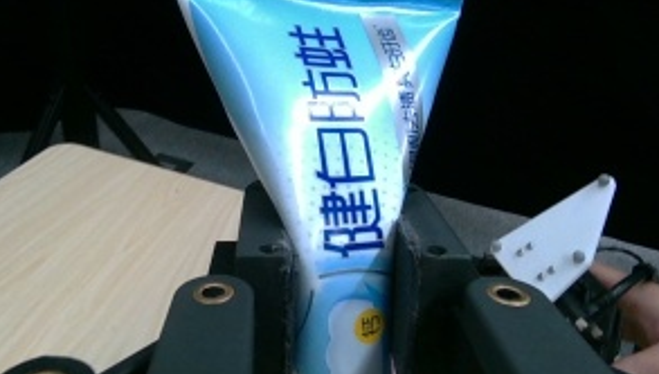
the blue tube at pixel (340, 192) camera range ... 88 millimeters
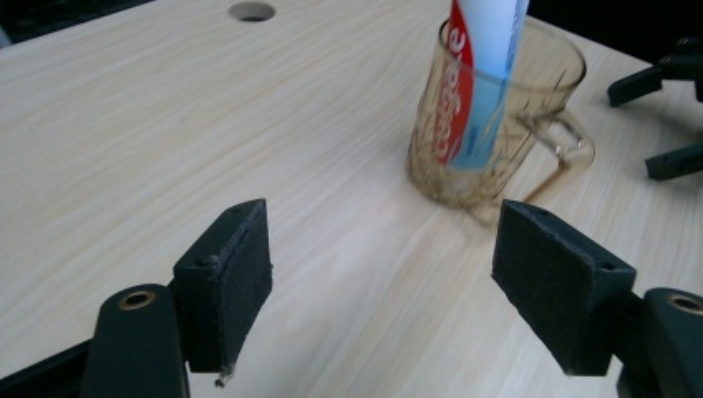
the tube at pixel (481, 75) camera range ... 179 millimeters
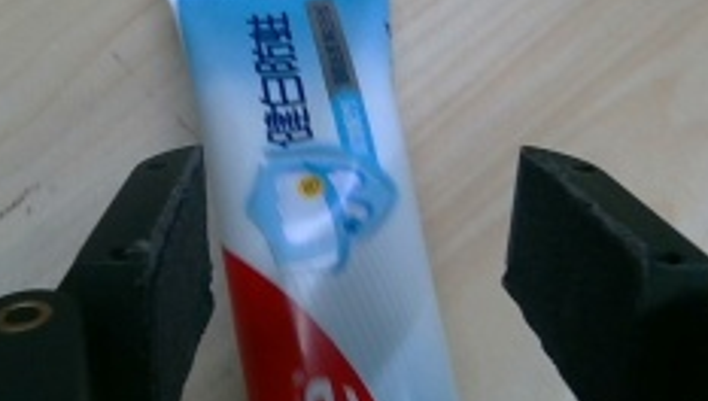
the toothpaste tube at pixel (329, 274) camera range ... 133 millimeters
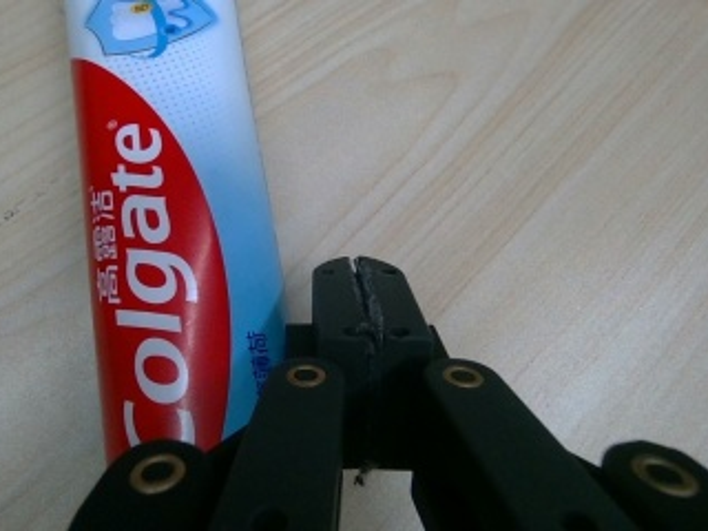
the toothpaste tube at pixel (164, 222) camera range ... 102 millimeters
